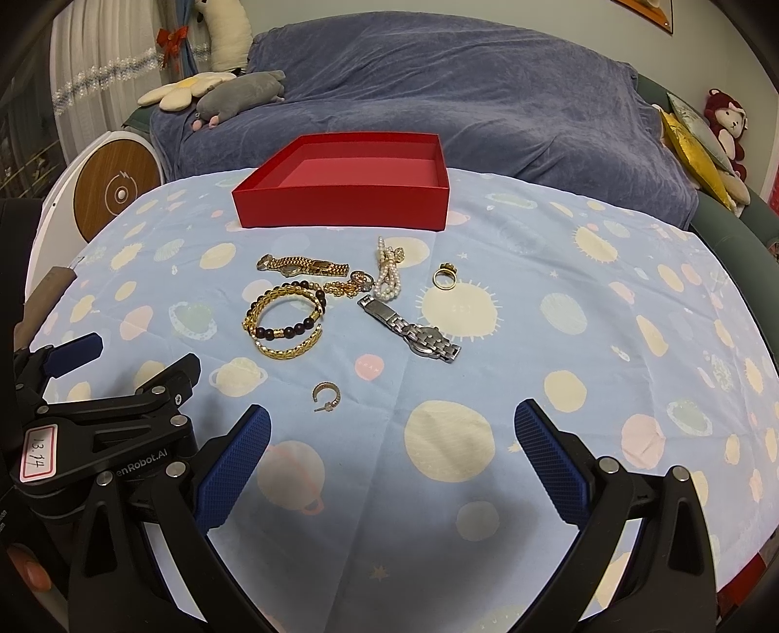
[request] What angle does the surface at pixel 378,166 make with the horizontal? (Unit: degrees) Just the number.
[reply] 2
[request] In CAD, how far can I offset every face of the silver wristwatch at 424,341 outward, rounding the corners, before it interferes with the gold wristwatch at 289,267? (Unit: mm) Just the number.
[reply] 37
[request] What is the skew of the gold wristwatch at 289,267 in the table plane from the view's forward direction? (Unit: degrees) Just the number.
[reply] 81
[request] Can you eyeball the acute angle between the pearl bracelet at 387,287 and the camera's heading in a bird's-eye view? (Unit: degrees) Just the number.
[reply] 4
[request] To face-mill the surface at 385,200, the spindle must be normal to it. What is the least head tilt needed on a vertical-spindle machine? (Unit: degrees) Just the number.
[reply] 88
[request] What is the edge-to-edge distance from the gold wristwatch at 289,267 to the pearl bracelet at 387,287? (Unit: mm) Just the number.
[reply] 27
